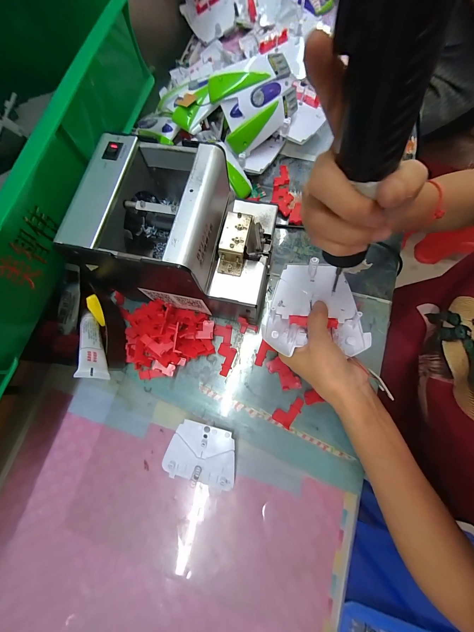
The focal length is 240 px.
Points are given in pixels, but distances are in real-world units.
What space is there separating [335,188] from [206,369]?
0.794 feet

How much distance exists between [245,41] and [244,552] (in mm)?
709

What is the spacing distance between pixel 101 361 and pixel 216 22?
0.624m

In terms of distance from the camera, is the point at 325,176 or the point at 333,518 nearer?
the point at 325,176

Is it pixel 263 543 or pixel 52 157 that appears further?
pixel 263 543

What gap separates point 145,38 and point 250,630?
1449 mm

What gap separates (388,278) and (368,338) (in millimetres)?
144

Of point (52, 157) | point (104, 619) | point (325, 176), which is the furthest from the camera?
point (104, 619)

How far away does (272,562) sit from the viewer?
252mm

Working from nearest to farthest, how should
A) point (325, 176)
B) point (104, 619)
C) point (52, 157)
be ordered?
point (325, 176), point (52, 157), point (104, 619)

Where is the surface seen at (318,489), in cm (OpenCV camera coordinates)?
(9.0, 19.3, 27.0)

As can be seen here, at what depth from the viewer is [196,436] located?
0.901 ft

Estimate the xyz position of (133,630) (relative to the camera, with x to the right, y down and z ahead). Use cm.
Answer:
(-10.4, 31.7, 24.4)

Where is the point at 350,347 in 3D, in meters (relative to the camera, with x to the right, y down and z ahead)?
(0.113, 0.031, 0.240)

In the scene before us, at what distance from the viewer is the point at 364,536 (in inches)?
18.05

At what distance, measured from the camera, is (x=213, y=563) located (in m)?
0.257

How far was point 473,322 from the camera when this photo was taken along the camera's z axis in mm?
220

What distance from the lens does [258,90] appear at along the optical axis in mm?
312

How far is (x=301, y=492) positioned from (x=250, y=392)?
0.120 meters

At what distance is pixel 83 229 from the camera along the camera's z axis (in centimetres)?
21.5

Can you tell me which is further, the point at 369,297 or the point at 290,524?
the point at 369,297

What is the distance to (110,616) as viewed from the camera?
247 millimetres

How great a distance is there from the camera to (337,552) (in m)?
0.248
